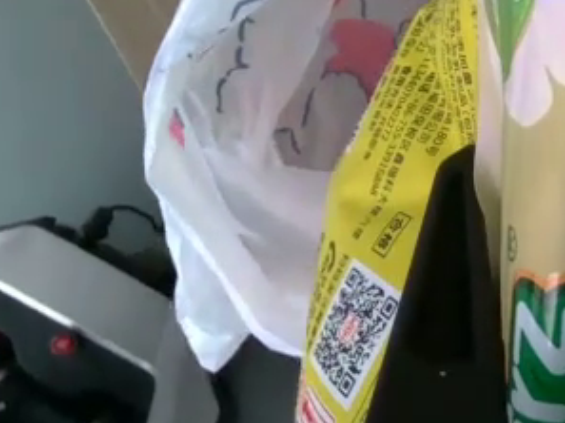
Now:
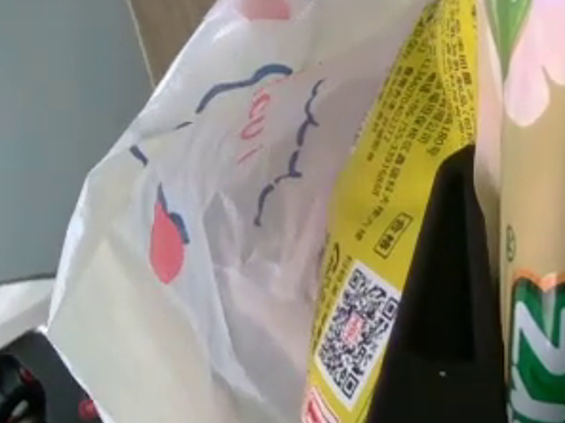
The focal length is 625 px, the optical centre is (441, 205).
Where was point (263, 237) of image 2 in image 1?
[223, 122]
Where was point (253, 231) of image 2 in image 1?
[214, 119]
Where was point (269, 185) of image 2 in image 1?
[219, 80]
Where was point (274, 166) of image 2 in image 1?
[220, 63]
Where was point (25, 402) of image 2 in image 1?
out of view
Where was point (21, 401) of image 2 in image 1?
out of view
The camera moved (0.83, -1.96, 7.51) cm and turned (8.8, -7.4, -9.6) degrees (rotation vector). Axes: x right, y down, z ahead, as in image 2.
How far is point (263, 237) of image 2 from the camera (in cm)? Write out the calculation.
Match in image 1: (223, 122)
Lens distortion: small
With the camera's turn undone = (223, 122) rotated by (-8.8, 7.4, 9.6) degrees = (320, 192)
Disparity in x = 320 - 263 = 57 px
Pixels from centre = 320 - 441 = -121 px
Depth = (focal length * move right - pixels from centre * move ahead) / disparity = (625 * 0.83 - (-121) * 7.51) / 57 = (518.75 - (-908.71)) / 57 = 1427.46 / 57 = 25.0 cm
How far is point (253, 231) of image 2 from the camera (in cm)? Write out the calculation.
Match in image 1: (214, 119)
Lens distortion: small
With the camera's turn undone = (214, 119) rotated by (-8.8, 7.4, 9.6) degrees = (312, 188)
Disparity in x = 312 - 253 = 59 px
Pixels from centre = 312 - 441 = -129 px
Depth = (focal length * move right - pixels from centre * move ahead) / disparity = (625 * 0.83 - (-129) * 7.51) / 59 = (518.75 - (-968.79)) / 59 = 1487.54 / 59 = 25.2 cm
